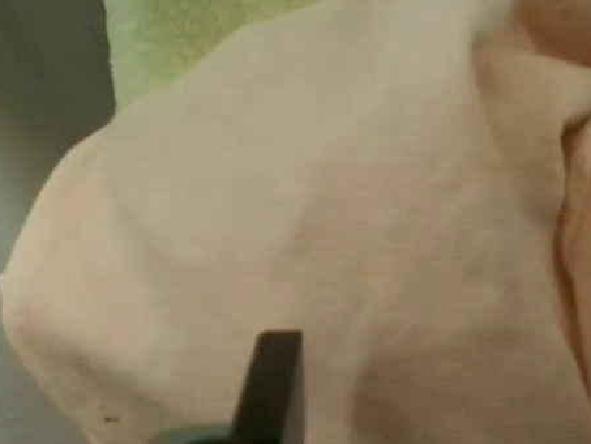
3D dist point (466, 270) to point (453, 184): 1.6 centimeters
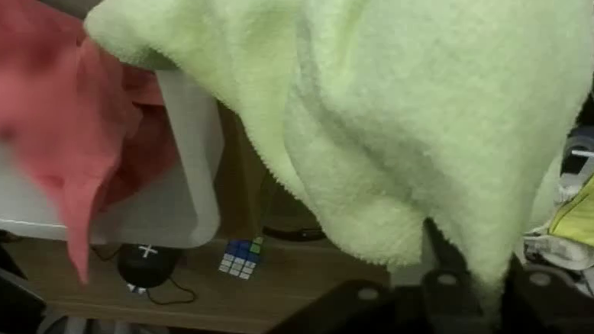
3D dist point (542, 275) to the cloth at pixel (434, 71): 5.3 centimeters
